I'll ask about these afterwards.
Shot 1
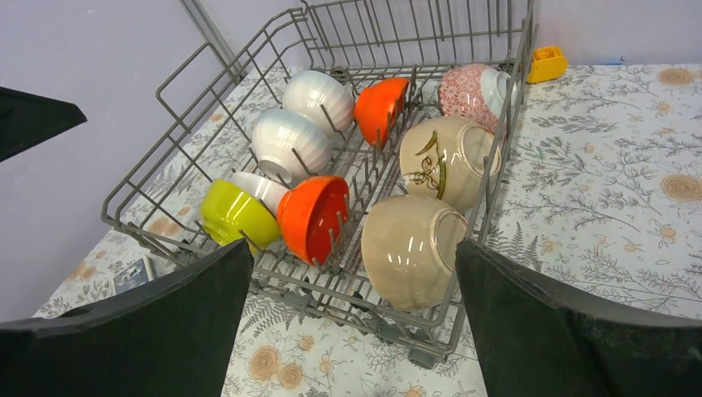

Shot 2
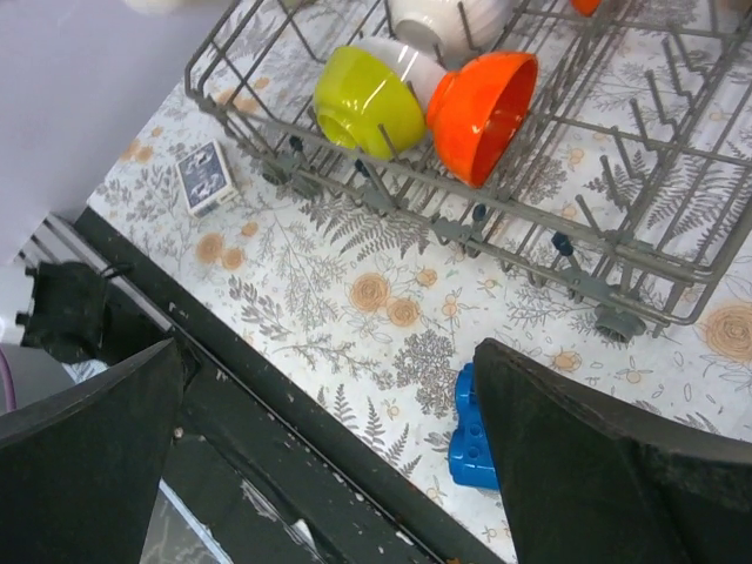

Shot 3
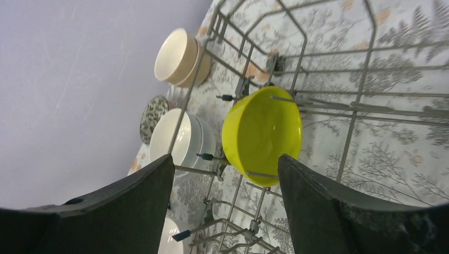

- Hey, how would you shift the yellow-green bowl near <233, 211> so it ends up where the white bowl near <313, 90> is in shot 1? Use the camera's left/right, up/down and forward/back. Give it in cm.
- 8.3 cm right; 17.1 cm up; 9.4 cm forward
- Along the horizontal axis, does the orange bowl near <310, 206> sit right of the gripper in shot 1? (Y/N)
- N
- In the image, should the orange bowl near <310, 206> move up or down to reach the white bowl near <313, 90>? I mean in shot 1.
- up
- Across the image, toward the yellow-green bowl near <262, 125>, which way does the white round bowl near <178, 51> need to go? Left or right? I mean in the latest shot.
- right
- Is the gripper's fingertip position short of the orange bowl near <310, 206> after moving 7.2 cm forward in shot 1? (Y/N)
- Y
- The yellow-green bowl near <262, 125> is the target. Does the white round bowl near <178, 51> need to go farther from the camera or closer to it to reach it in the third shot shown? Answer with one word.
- closer
